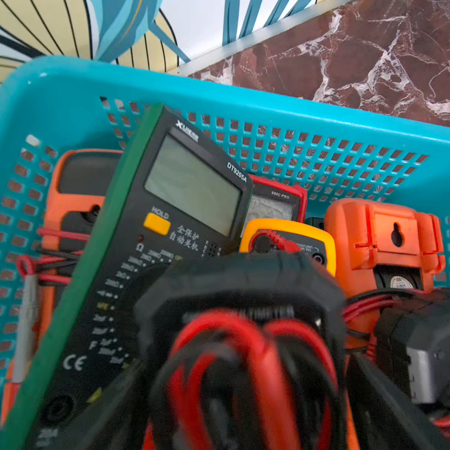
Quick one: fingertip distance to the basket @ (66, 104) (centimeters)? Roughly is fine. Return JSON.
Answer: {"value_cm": 20}
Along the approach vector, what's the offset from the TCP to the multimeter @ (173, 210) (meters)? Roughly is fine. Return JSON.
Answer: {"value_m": 0.07}
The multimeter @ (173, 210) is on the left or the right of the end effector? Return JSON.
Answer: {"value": "left"}
